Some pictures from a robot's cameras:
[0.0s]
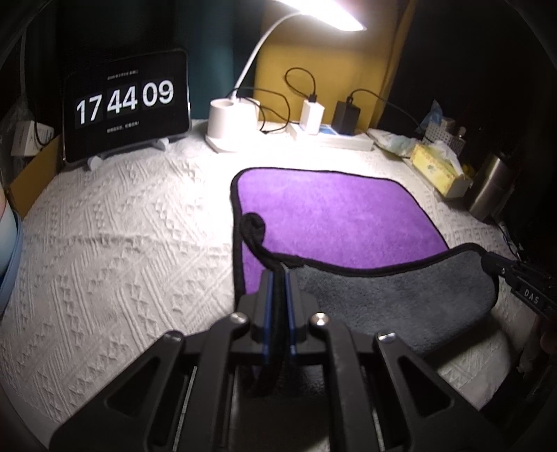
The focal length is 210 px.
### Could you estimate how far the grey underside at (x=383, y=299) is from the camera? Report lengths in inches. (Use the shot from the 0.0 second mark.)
5.0 in

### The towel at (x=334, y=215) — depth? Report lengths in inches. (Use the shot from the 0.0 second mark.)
9.9 in

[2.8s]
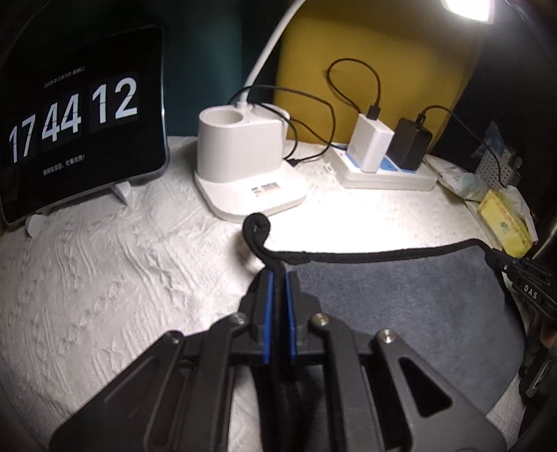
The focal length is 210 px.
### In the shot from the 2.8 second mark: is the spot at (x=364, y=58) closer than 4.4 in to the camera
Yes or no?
no

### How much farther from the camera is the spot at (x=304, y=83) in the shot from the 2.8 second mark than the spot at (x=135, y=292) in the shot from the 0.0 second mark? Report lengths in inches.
2.9 in

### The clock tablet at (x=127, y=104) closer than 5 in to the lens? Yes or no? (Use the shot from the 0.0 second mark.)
no

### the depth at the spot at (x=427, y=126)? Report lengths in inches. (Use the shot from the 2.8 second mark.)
10.1 in

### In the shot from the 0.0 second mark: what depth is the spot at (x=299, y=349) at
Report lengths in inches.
2.5 in

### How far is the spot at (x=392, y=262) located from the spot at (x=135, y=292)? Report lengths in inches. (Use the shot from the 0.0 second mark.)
10.3 in

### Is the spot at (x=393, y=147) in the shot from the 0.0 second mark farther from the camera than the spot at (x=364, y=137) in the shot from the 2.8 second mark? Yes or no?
yes

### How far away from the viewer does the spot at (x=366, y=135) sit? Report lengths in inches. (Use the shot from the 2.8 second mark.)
8.3 in

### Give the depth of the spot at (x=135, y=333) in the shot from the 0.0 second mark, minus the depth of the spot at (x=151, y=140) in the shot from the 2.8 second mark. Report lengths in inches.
-2.0 in

